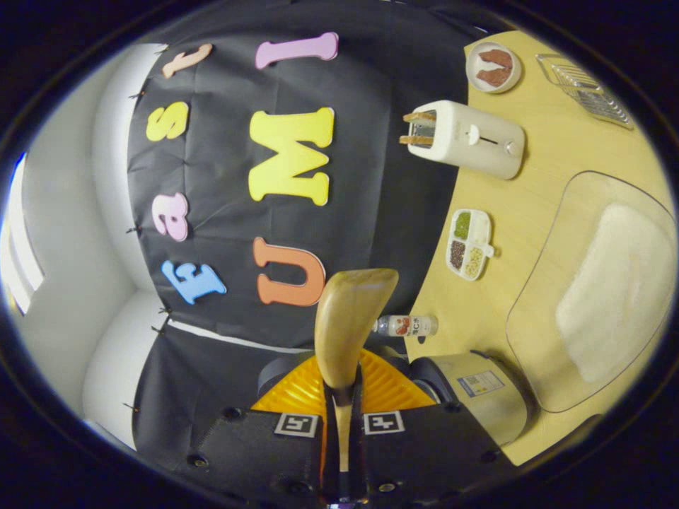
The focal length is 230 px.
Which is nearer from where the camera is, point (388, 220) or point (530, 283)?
point (530, 283)

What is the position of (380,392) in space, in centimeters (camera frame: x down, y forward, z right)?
(7.3, 8.7, 1.9)

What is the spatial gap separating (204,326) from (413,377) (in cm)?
119.9

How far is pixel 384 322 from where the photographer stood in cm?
56.4

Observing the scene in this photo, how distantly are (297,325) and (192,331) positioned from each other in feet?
2.37

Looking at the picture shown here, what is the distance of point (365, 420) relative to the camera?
60 millimetres

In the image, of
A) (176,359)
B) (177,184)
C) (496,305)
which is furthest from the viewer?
(176,359)

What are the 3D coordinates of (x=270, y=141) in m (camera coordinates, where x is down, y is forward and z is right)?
(-0.421, 0.633, -0.224)

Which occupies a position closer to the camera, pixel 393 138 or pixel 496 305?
pixel 496 305

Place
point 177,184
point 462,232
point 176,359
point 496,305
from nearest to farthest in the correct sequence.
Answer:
point 496,305, point 462,232, point 177,184, point 176,359

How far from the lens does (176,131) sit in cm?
59.7

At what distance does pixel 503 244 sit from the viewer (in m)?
0.36

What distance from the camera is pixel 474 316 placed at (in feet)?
1.36

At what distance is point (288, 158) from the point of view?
66.0cm

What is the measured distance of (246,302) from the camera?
3.153 feet

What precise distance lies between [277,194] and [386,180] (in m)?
0.37

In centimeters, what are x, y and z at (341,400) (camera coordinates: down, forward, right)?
(8.5, 9.4, 0.1)

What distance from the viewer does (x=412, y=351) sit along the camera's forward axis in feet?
2.32

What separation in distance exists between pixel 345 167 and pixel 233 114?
0.47m

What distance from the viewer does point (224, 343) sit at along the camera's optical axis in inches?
42.50

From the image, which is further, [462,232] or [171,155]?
[171,155]

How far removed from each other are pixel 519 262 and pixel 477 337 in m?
0.20

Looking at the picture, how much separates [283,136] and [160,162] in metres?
0.59
